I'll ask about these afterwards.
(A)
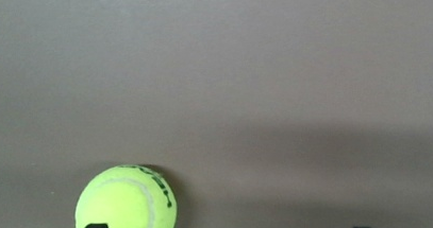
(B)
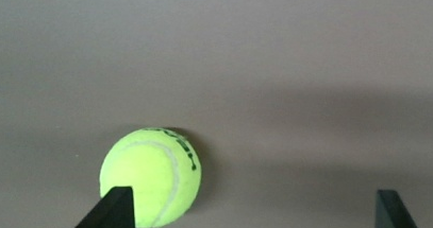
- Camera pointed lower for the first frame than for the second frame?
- No
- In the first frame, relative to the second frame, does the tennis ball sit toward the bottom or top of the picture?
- Bottom
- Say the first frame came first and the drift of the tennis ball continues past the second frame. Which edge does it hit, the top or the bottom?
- The top
